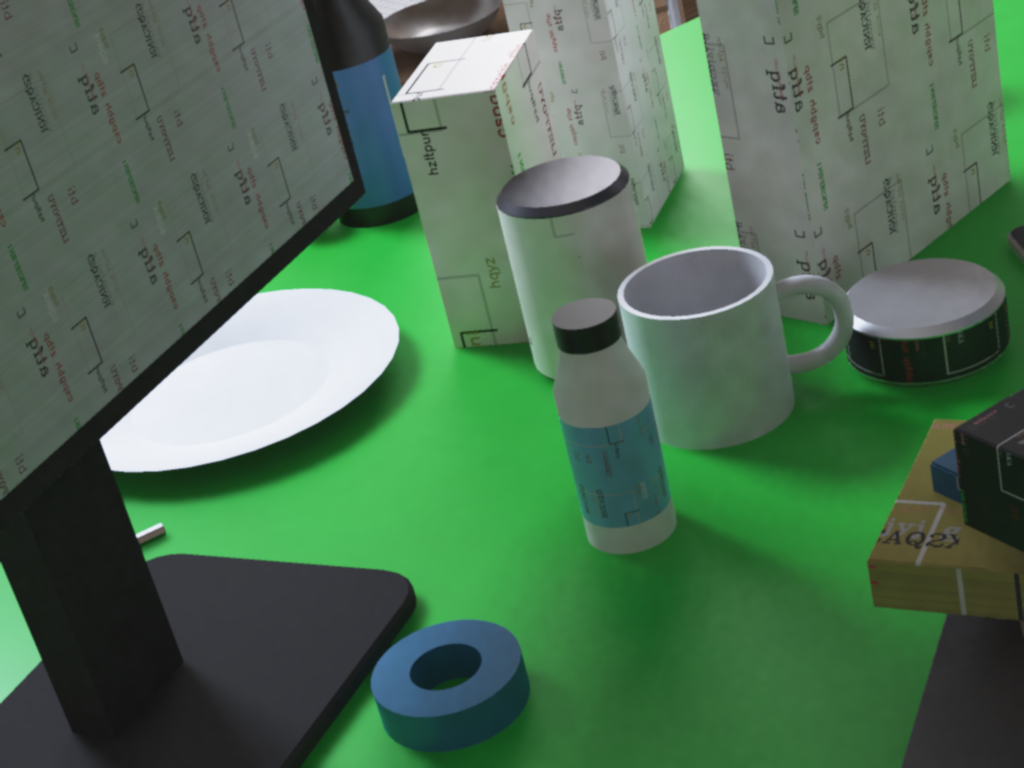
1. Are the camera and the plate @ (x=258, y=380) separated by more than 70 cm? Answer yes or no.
yes
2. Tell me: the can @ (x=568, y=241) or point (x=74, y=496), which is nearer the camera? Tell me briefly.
Point (x=74, y=496), it seems.
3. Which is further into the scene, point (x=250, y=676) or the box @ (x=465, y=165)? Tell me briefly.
The box @ (x=465, y=165) is more distant.
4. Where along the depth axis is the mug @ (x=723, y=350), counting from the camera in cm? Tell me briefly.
The depth is 90.8 cm.
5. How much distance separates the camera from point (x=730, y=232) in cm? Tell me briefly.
115.7 cm.
